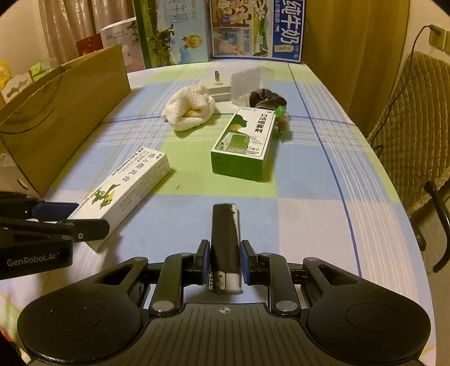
- is a 4 inches opening between the fingers wide enough for the green box near (x=239, y=154)? Answer yes or no.
- Yes.
- Measured from the camera's view, what's the offset of the green box near (x=239, y=154) from the white waffle cloth near (x=191, y=105) in left/right, up/down and forward/back?
- 2.5 inches right; 3.5 inches down; 3.0 inches back.
